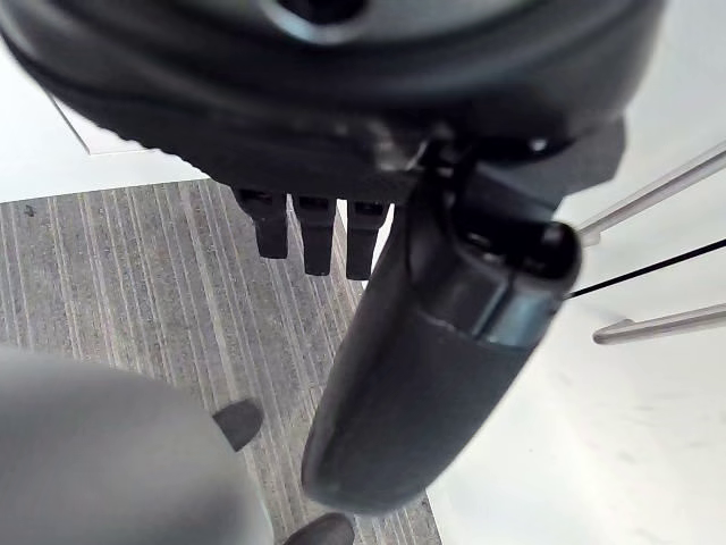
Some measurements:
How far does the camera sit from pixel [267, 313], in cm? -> 63.8 centimetres
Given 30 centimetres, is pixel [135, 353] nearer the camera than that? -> no
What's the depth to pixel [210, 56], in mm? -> 44 millimetres
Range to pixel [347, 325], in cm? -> 66.7 centimetres
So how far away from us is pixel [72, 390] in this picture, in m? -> 0.127 metres
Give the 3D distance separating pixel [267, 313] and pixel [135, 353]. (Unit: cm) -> 21.7 centimetres
